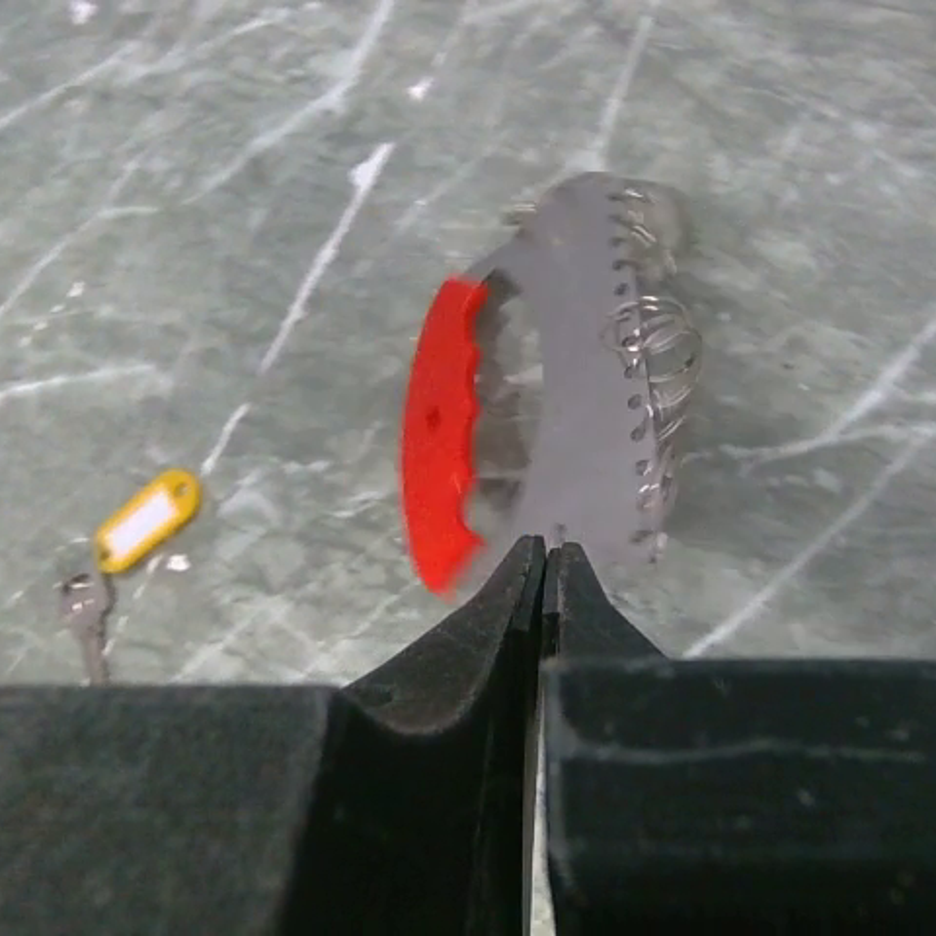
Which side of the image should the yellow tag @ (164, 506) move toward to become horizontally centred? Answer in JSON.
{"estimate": "right"}
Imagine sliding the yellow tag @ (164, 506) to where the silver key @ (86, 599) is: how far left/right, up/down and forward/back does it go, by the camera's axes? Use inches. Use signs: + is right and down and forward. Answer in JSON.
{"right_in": -1.3, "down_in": 1.4, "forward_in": 0.1}
